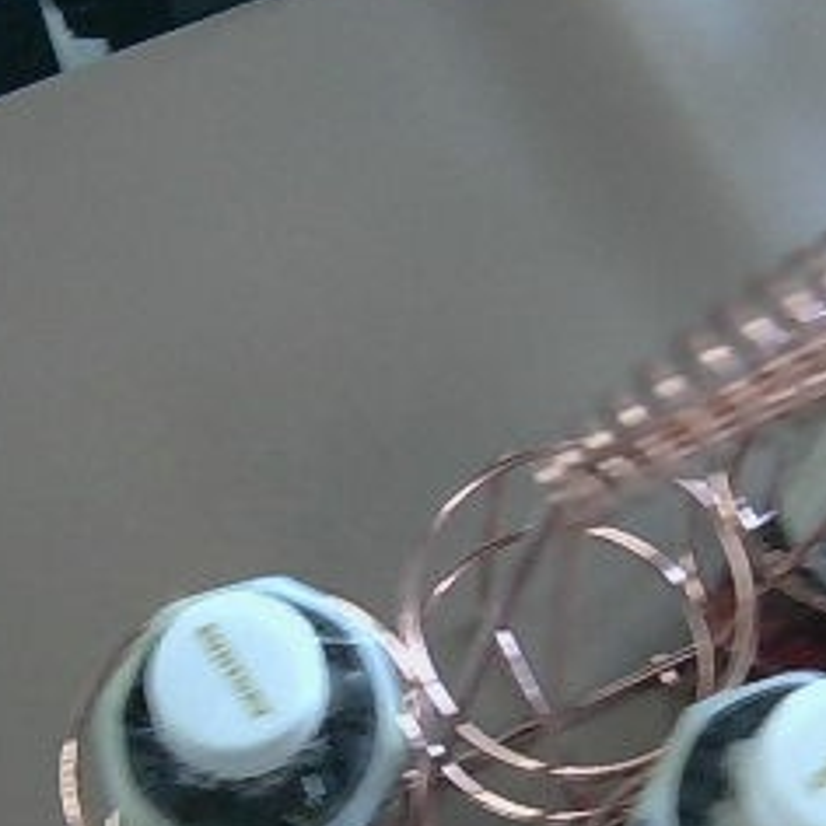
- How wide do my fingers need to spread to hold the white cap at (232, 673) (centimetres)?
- The white cap at (232, 673): about 3.4 centimetres.
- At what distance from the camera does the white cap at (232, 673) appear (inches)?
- It's about 12.4 inches away.
